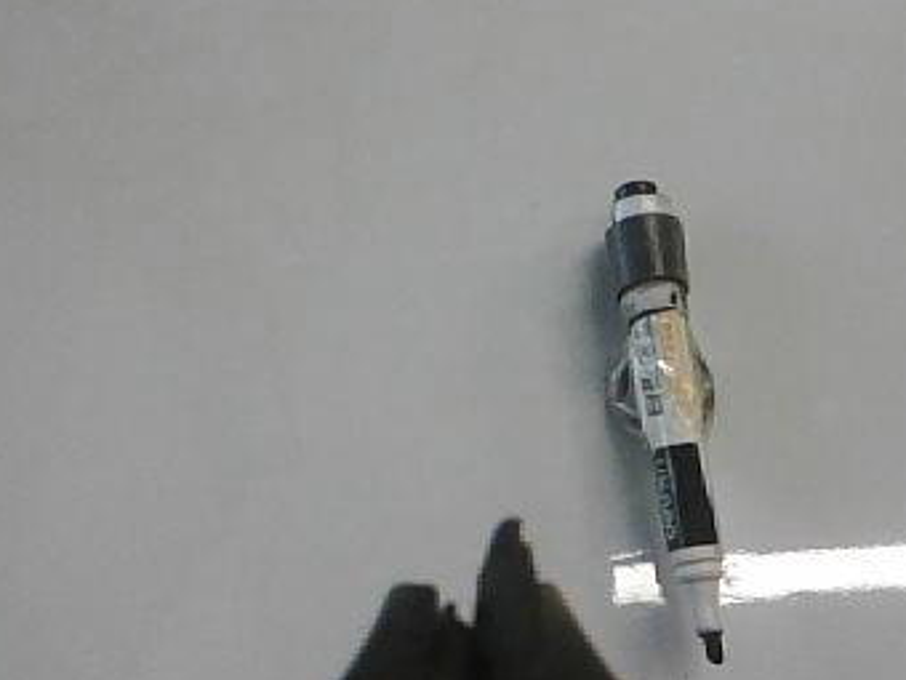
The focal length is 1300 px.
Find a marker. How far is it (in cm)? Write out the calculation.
Position in the image: (664, 385)
Endpoints: (651, 181), (671, 581)
Apparent span = √((671 − 651)² + (581 − 181)²) = 400 px
Physical span ≈ 11.4 cm
Distance = focal length × physical span ÷ apparent span = 1300 × 11.4 ÷ 400 = 37.0 cm
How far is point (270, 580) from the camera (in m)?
0.38
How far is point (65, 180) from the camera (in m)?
0.41
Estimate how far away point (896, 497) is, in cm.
37.3
